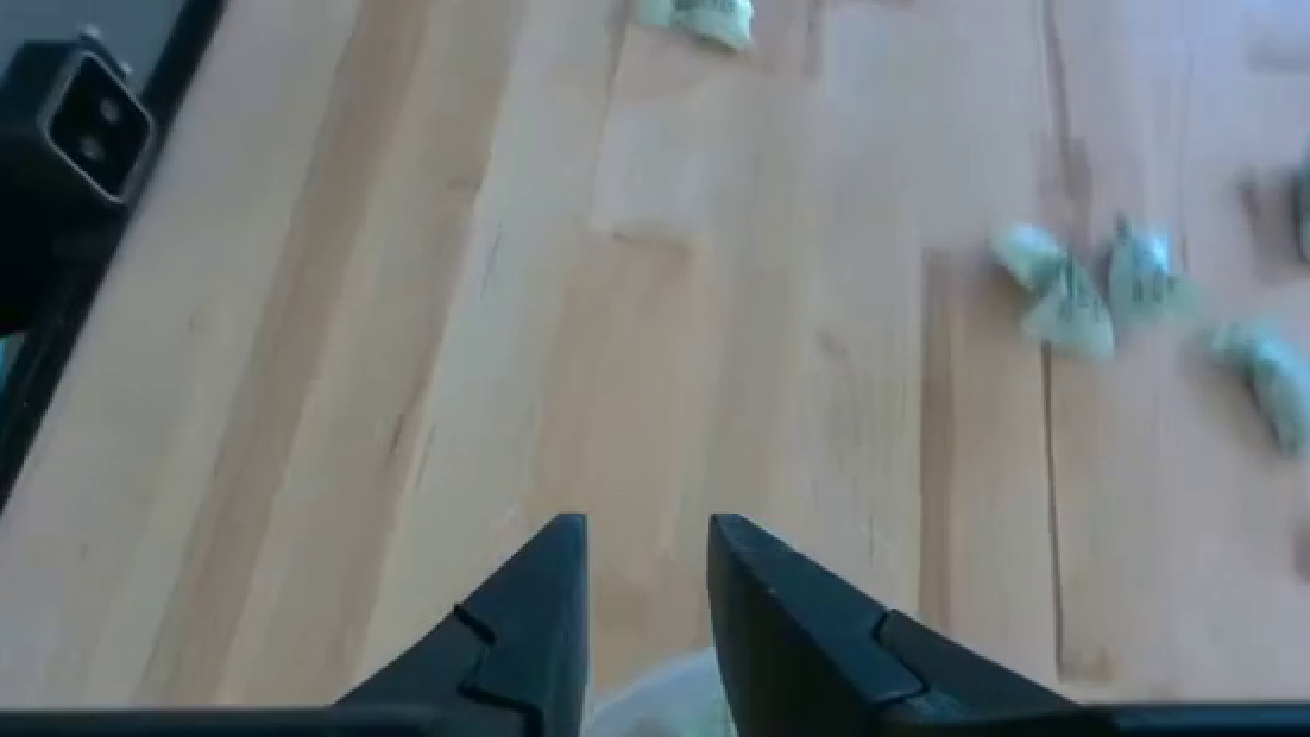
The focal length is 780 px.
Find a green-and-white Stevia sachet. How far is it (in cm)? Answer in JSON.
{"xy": [1151, 295], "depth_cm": 27.7}
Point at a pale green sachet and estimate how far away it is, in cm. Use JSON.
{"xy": [1299, 400], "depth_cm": 26.1}
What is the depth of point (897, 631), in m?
0.073
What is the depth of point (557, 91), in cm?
33.3
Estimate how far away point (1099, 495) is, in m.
0.263
